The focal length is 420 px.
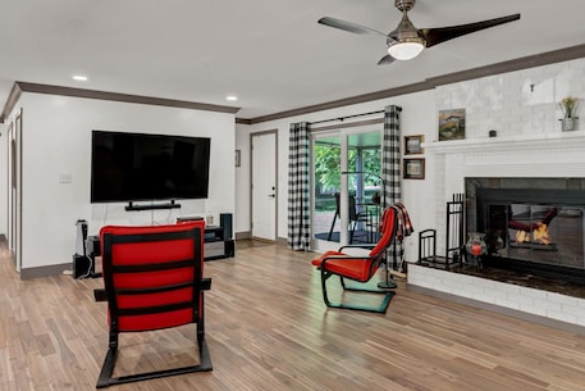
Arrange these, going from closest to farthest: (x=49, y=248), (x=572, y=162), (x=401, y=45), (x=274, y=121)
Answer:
(x=401, y=45), (x=572, y=162), (x=49, y=248), (x=274, y=121)

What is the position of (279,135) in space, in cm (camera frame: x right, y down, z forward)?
(-25, -119, 819)

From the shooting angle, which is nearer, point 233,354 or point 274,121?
point 233,354

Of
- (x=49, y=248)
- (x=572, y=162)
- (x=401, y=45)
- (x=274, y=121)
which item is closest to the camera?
(x=401, y=45)

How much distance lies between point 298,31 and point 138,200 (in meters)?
3.84

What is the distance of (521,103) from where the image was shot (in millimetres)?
4424

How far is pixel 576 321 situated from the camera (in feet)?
11.8

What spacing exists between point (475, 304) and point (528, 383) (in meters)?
1.59

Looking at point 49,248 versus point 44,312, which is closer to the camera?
point 44,312

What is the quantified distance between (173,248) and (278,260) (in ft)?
12.7

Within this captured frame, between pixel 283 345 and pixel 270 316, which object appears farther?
pixel 270 316

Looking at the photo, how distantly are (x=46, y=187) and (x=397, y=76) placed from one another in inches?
193

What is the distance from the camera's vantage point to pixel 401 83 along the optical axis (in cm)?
564

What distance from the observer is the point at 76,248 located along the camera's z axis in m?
5.92

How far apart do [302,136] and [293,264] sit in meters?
2.33

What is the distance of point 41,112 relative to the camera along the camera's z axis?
18.6 feet

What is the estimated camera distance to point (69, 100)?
5861 millimetres

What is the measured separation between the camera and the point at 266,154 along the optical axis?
27.9ft

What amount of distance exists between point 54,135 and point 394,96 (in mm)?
4775

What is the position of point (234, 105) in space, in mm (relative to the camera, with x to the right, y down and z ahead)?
(-993, -1555, 7187)

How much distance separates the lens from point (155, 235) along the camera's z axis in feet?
9.39

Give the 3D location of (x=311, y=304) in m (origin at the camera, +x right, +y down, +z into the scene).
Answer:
(0.21, 1.14, 4.44)

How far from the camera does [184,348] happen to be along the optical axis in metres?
3.39
